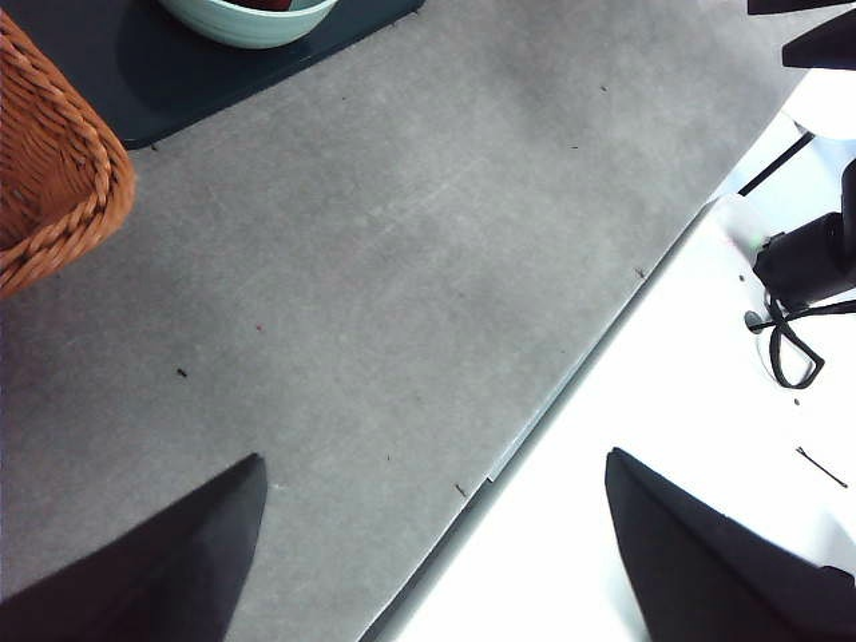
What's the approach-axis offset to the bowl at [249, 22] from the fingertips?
Approximately 9.5 in.
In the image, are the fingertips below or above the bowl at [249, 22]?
Below.
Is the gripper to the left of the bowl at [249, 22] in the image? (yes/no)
No.
